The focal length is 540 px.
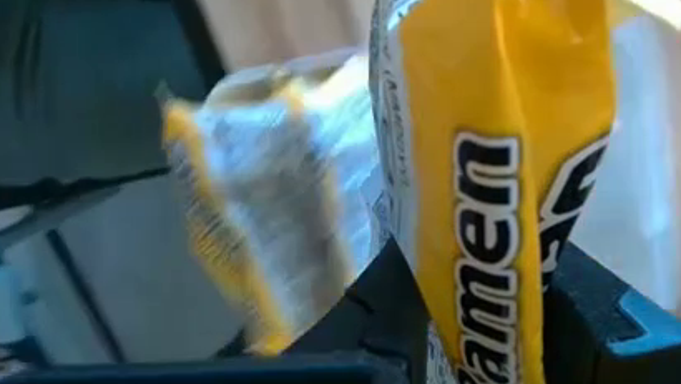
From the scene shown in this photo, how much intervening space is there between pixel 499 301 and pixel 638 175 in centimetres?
23.3

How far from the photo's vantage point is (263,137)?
237 millimetres

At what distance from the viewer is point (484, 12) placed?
0.058 metres

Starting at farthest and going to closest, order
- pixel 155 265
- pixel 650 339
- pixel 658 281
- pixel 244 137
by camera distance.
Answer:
1. pixel 155 265
2. pixel 658 281
3. pixel 244 137
4. pixel 650 339

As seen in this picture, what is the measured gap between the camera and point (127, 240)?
1.630 m

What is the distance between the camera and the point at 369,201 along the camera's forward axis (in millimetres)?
222

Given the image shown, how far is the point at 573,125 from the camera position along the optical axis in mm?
62

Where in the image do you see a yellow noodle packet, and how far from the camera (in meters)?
(502,107), 0.060 meters

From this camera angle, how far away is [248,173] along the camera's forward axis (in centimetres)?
24.4

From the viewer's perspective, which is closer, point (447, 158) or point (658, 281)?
point (447, 158)

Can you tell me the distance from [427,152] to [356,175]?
0.510 ft

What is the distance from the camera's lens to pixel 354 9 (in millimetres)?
293

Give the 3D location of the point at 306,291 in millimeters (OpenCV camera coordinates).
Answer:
(-14, 44, 246)

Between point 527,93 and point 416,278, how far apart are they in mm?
30

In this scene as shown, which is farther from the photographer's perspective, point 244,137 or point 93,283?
point 93,283

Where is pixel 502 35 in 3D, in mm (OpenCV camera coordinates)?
(18, -17, 57)

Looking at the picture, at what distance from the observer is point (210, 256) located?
260mm
